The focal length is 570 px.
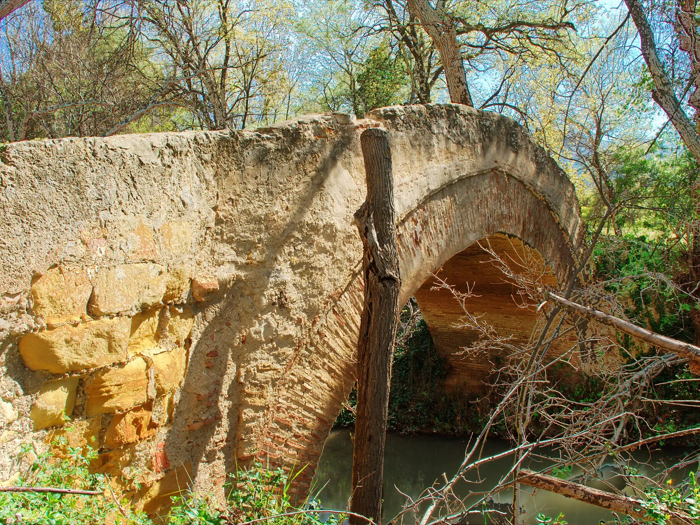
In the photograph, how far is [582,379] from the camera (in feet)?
28.4

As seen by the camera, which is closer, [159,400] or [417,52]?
[159,400]

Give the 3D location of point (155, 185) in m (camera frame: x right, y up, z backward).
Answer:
(-0.86, 0.34, -2.54)

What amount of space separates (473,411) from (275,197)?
7153 mm

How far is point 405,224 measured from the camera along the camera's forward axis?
3.91m

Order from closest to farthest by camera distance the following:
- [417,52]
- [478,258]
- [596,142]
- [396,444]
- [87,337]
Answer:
[87,337]
[596,142]
[478,258]
[396,444]
[417,52]

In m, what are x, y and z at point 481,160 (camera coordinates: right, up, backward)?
(1.09, 0.84, -4.73)

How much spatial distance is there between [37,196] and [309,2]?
13.7 m

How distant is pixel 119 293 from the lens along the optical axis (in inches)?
95.3

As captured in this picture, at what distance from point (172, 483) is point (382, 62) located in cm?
1111

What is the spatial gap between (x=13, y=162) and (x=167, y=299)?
2.83ft

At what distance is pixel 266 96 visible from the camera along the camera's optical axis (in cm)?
1236

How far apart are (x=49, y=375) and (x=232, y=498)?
110 cm

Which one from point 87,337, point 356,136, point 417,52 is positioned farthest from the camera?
point 417,52

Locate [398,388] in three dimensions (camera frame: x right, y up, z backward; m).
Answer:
(0.84, -2.17, -9.79)

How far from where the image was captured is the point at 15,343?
6.97ft

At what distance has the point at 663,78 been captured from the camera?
6.45 meters

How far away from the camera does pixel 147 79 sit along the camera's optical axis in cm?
996

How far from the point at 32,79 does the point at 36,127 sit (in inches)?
29.6

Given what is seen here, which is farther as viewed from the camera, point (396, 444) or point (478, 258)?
point (396, 444)

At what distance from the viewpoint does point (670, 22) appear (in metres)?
6.64

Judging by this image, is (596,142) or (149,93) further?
(149,93)

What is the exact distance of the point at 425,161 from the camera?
4.05 m
